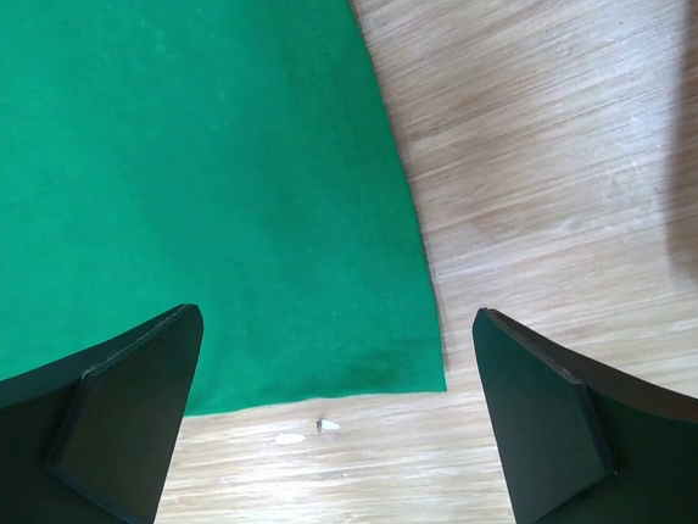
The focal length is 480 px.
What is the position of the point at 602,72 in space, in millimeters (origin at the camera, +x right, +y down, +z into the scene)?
(79, -59, 148)

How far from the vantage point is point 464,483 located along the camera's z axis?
0.242 m

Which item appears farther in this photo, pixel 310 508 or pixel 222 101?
pixel 310 508

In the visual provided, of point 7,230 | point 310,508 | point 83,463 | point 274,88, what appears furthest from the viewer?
point 310,508

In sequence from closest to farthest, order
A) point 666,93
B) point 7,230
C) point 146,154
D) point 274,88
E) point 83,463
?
point 83,463
point 666,93
point 274,88
point 146,154
point 7,230

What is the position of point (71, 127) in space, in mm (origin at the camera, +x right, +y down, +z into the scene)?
(-121, -59, 204)

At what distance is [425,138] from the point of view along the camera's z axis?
0.559 feet

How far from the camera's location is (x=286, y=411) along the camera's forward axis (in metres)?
0.251

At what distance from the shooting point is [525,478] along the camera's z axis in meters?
0.109

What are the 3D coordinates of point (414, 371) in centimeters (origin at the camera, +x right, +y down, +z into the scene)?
(2.8, 4.7, 20.6)

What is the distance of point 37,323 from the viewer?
10.55 inches

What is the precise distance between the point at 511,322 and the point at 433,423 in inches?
4.66

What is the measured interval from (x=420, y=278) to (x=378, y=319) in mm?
29

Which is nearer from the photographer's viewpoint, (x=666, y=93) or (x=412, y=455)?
(x=666, y=93)

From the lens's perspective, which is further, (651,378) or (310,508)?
(310,508)

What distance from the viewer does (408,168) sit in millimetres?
177

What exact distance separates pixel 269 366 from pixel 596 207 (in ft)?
0.525

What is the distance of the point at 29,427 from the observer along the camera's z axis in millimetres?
69

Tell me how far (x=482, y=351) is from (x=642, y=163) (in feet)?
0.273

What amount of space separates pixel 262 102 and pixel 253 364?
12.7 cm

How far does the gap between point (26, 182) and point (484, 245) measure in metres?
0.212

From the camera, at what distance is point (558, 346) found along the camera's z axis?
0.358 ft

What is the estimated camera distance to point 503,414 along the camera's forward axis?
123mm
